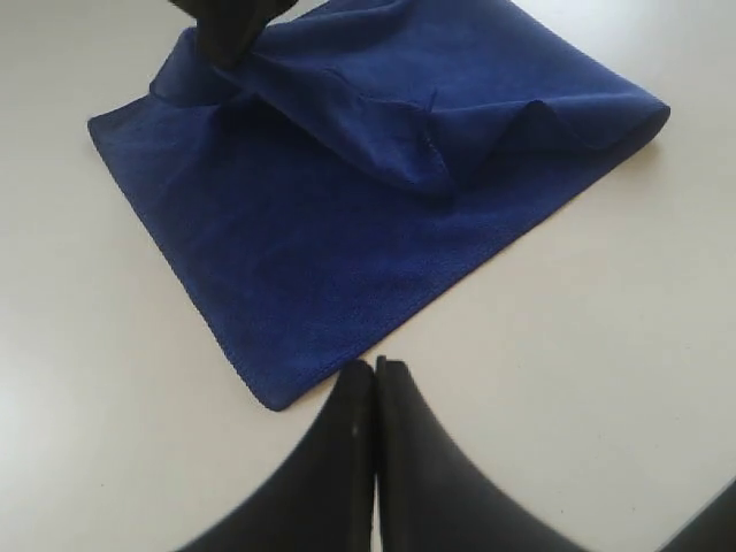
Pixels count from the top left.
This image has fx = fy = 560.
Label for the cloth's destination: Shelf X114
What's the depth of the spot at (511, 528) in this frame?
0.063 meters
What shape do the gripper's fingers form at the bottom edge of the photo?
The fingers taper upward to a narrow tip.
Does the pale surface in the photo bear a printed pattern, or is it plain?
The pale surface is plain, with no printed pattern.
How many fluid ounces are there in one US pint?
There are 16 US fluid ounces in one US pint.
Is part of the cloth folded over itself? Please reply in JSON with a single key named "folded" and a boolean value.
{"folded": true}
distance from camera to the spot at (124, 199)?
0.424 meters
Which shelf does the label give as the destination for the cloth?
The label gives shelf X114 as the destination.
